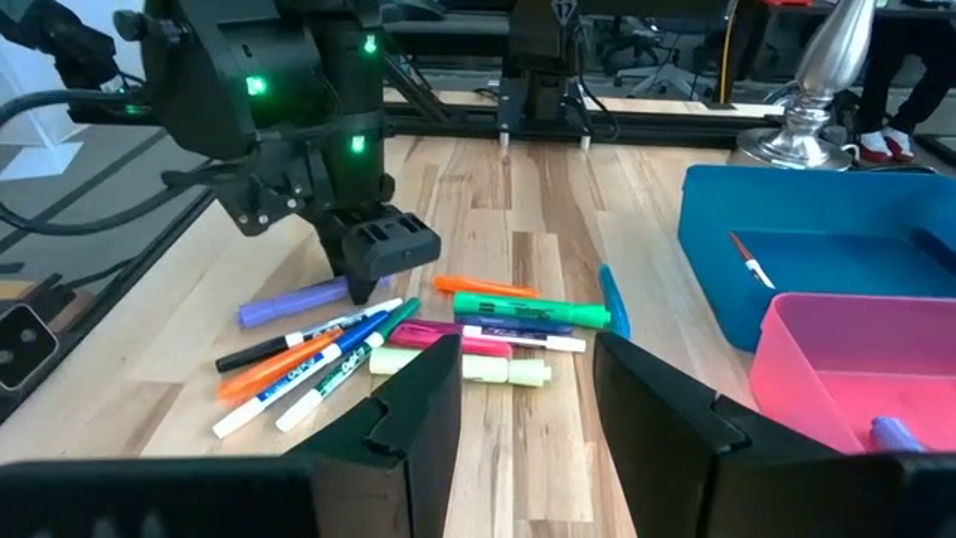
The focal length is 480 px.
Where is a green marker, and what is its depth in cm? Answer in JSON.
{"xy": [472, 304], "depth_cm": 37.9}
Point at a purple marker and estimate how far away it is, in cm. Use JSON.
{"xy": [263, 311], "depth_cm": 37.0}
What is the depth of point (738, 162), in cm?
59.1
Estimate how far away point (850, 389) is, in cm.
33.4
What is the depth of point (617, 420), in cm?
9.0
